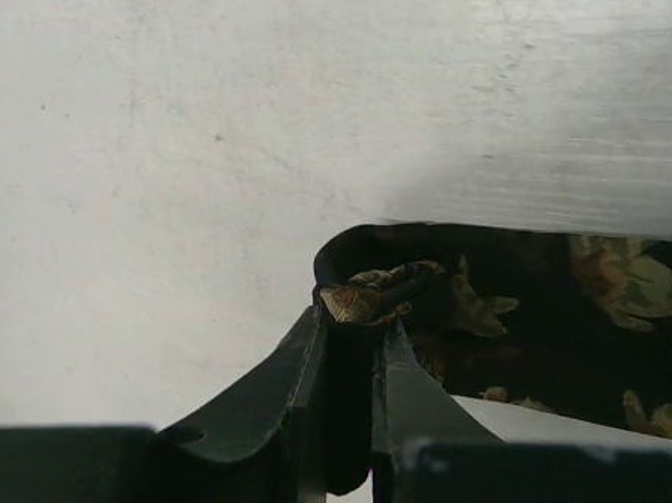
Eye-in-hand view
- Looking at this photo, is the surface at (x=96, y=385) farther from the camera than the surface at (x=552, y=0)? Write 1 for yes and 0 for no.
- 1
- Tell me whether the surface at (x=15, y=422) is closer to the camera than the surface at (x=272, y=413). Write 1 for yes and 0 for no.
- 0
- What's the length of the vector from the surface at (x=272, y=413) to the surface at (x=15, y=422), in cm?
- 41.9 cm.
- The surface at (x=642, y=32) — depth, in cm?
- 12.9 cm.
- Distance of the surface at (x=280, y=310) from the lens, in cm?
- 22.8 cm.
- What depth does the camera see the surface at (x=541, y=225) at, in cm?
- 15.7 cm.
